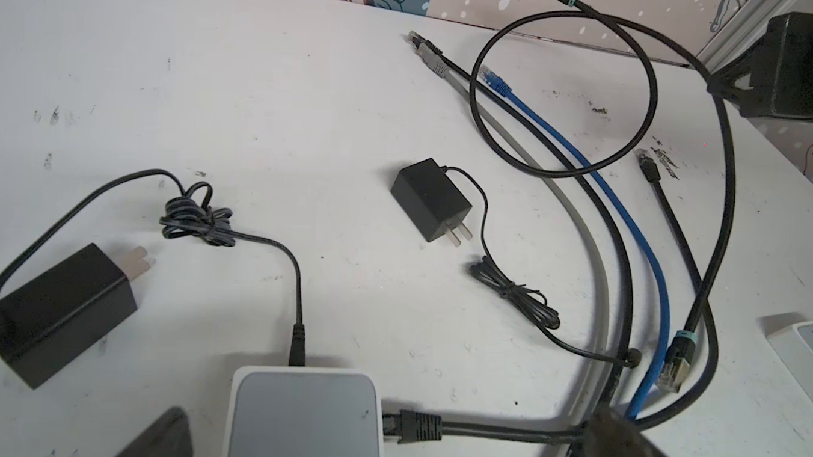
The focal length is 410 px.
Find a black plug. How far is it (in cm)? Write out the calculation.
Position in the image: (58, 314)
Endpoints: (46, 271), (99, 339)
Span in the image = √((99 − 46)² + (339 − 271)²) = 86 px
Physical span ≈ 3.8 cm
Distance from the camera = focal length × physical span ÷ span in the image = 410 × 3.8 ÷ 86 = 18.1 cm
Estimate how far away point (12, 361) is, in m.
0.15
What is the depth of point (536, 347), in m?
0.27
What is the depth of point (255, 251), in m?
0.25
